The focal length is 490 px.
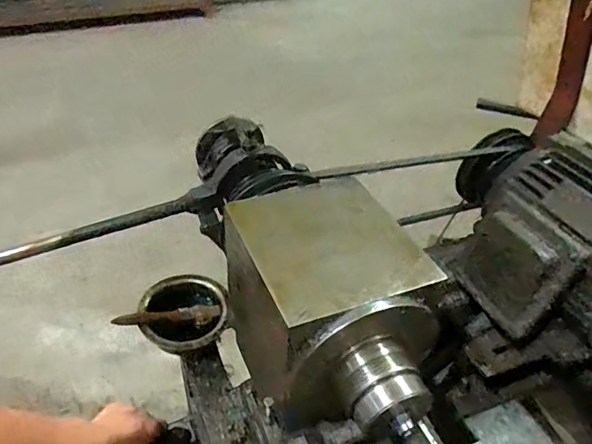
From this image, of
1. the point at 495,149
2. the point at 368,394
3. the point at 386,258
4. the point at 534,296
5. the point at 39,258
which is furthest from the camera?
the point at 39,258

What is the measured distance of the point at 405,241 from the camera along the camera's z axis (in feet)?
1.518

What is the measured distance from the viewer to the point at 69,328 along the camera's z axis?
1.652 meters

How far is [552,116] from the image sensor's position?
88.6 centimetres

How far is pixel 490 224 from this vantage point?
612mm

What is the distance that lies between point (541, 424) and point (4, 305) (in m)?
1.623

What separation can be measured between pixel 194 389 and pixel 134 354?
3.443 feet

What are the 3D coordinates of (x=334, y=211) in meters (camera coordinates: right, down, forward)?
(0.038, -0.010, 0.501)

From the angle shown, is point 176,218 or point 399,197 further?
point 176,218

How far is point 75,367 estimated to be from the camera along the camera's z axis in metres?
1.603

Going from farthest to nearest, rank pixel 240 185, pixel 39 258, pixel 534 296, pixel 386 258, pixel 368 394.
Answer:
pixel 39 258
pixel 240 185
pixel 534 296
pixel 386 258
pixel 368 394

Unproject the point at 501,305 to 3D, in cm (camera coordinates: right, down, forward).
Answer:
(24.4, 10.0, 59.7)

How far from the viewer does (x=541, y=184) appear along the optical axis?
24.75 inches

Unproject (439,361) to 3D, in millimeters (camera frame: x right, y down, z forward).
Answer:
(206, 201, 718)

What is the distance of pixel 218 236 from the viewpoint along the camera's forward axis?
623 mm

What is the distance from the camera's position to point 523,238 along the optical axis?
0.567m

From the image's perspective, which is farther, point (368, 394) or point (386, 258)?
point (386, 258)

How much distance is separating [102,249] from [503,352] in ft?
4.850

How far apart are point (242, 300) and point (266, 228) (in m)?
0.130

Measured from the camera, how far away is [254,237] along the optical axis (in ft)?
1.570

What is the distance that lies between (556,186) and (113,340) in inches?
57.68

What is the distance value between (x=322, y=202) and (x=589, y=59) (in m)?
0.552

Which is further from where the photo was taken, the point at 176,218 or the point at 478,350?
the point at 176,218
